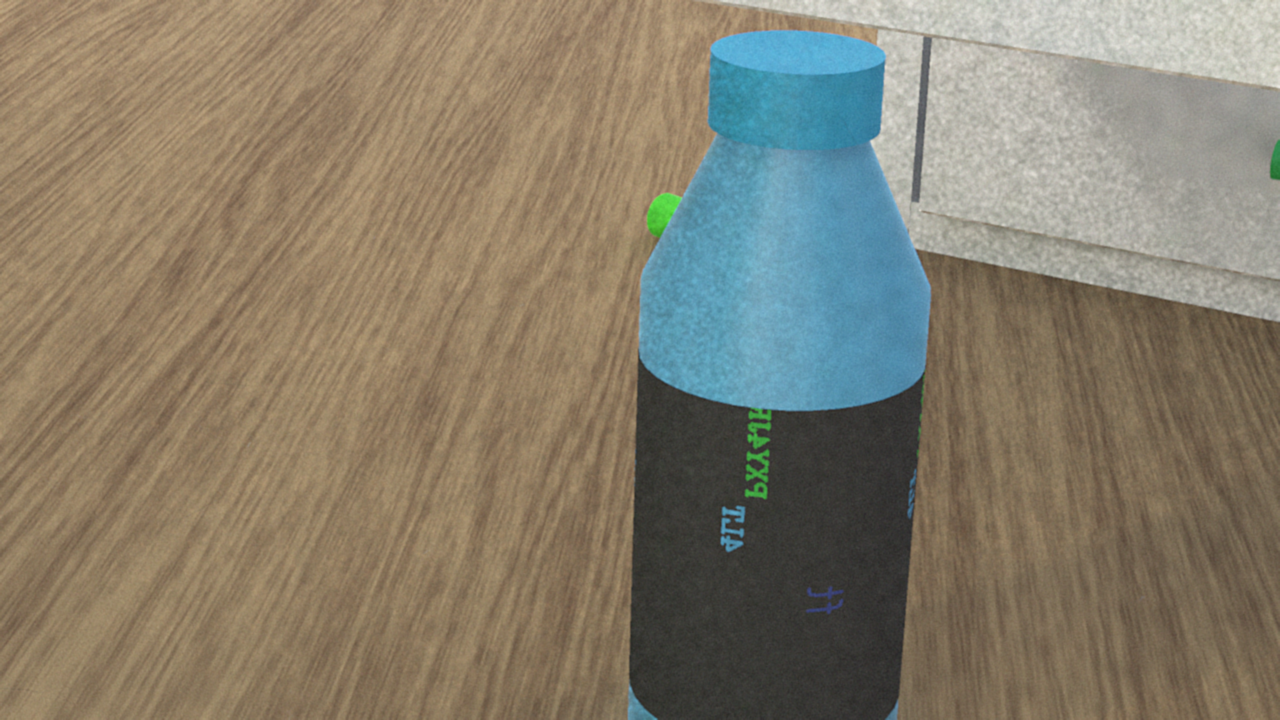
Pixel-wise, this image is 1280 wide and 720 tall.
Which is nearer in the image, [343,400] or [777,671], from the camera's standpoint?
[777,671]

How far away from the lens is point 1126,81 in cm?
65.3

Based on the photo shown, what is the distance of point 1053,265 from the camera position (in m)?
0.696

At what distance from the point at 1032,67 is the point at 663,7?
1.211ft

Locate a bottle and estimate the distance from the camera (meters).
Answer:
(778,403), 0.386 meters

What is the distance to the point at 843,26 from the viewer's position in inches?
38.95

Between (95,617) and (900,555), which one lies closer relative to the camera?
(900,555)

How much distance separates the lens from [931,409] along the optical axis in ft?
1.962

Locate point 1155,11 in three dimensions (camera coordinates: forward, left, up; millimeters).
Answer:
(441, -100, 67)

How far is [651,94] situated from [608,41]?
83 millimetres

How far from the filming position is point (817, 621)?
1.321 feet

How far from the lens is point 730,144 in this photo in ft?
1.275

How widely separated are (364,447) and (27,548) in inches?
3.58

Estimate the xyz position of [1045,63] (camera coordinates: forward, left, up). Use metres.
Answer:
(0.664, -0.118, 0.086)

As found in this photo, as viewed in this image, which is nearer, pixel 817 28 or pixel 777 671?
pixel 777 671

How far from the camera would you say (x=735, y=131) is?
15.11 inches

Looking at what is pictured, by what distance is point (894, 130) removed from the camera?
0.708 metres

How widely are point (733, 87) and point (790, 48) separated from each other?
16 mm
